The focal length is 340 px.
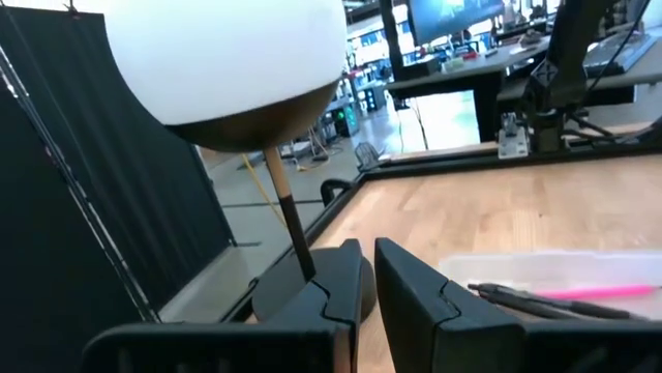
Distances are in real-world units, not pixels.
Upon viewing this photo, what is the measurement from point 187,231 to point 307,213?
84.9 cm

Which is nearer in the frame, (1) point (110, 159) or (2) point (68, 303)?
(2) point (68, 303)

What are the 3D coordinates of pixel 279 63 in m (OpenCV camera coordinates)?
(-0.038, -0.090, 0.237)

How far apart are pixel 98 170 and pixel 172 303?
2.836 ft

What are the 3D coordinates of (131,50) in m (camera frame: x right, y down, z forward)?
(-0.145, -0.100, 0.238)

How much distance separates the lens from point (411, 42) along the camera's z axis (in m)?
1.121

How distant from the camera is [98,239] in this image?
1.690 m

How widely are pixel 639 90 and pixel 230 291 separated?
1933 millimetres

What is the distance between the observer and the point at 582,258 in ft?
1.045

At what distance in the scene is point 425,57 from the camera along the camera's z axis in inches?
44.95

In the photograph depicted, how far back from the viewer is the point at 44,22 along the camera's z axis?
158.7 cm

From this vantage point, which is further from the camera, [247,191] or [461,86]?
[247,191]

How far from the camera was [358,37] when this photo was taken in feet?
14.318

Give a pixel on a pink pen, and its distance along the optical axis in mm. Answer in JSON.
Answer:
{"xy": [599, 293], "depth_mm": 305}

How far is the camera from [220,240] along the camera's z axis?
243.6cm

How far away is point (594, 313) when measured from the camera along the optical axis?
283 mm

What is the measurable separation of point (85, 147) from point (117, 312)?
2.840 ft

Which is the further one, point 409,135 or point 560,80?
point 409,135
